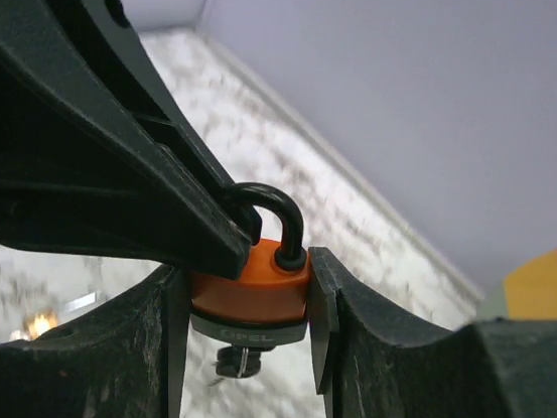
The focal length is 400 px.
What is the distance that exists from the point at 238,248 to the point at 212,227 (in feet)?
0.038

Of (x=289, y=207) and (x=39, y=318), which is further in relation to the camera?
(x=39, y=318)

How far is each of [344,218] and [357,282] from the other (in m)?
0.546

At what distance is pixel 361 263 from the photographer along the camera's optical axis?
1.960ft

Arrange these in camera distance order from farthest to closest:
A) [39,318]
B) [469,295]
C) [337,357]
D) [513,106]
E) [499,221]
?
[469,295], [499,221], [513,106], [39,318], [337,357]

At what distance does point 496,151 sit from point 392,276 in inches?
9.12

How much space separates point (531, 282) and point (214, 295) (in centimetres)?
49.4

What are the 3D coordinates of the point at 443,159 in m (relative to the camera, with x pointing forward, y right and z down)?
(0.614, 0.254, -0.076)

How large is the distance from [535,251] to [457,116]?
229 millimetres

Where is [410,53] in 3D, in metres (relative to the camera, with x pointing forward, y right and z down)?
(0.579, 0.193, -0.227)

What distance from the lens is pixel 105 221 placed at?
0.394 feet

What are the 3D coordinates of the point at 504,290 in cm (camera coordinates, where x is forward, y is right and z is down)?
(52.6, 29.7, 10.7)

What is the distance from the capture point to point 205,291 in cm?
13.2

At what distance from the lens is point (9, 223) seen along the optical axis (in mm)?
121

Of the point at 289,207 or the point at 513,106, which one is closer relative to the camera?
the point at 289,207

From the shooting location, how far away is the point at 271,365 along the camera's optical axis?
44.9 cm

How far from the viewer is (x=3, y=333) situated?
365 millimetres

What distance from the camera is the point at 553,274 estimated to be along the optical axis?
46.7 cm

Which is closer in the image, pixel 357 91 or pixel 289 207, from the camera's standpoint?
pixel 289 207

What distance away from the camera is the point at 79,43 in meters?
0.106

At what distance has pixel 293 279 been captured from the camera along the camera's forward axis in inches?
5.13

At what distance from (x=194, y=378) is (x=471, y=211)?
0.474 m

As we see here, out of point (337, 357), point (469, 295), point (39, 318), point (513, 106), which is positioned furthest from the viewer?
point (469, 295)
